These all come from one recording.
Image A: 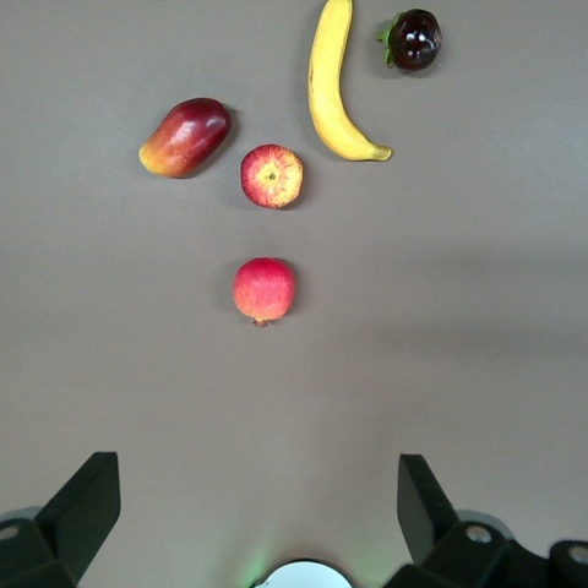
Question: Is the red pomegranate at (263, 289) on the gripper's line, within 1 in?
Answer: No

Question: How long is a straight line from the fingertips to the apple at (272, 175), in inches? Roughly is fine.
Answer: 17

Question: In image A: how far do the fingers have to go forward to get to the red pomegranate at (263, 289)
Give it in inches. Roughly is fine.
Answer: 16

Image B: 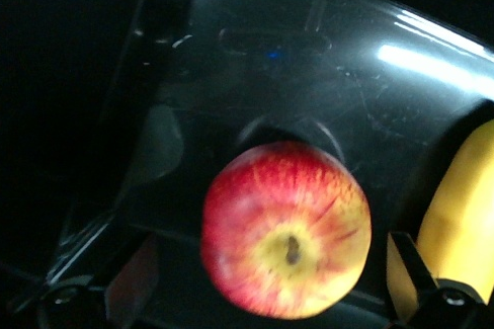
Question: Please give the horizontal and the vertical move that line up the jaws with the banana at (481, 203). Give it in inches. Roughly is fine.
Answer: right by 4; up by 1

